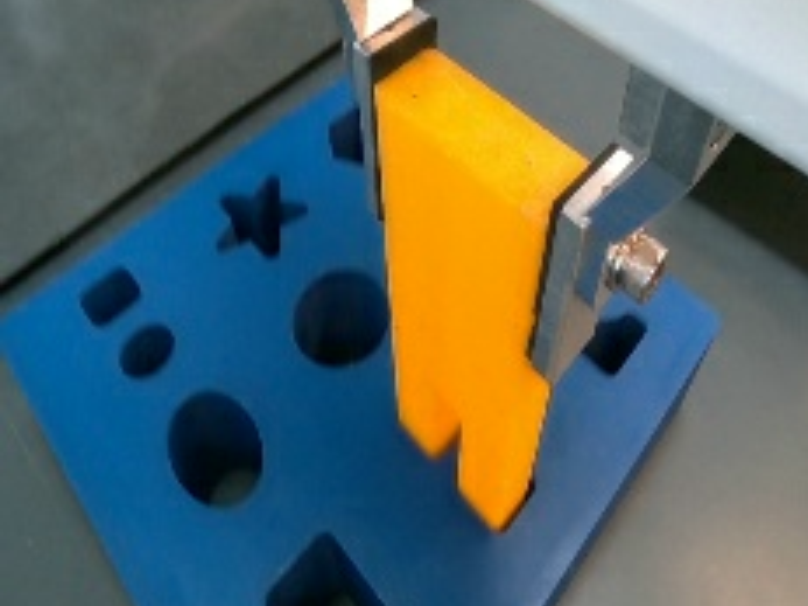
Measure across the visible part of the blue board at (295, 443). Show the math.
Physical size: about 23.3 cm
Endpoints: (50, 290), (549, 601)
Size in pixels = sqrt((549 - 50)^2 + (601 - 290)^2) = 588 px
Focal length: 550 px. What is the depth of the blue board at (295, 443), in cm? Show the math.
Depth = focal length * physical size / size in pixels = 550 * 23.3 / 588 = 21.8 cm
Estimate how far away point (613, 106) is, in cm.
39.5
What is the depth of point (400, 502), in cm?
19.7
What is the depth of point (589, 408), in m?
0.219
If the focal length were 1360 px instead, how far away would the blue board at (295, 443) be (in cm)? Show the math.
Depth = focal length * physical size / size in pixels = 1360 * 23.3 / 588 = 53.9 cm
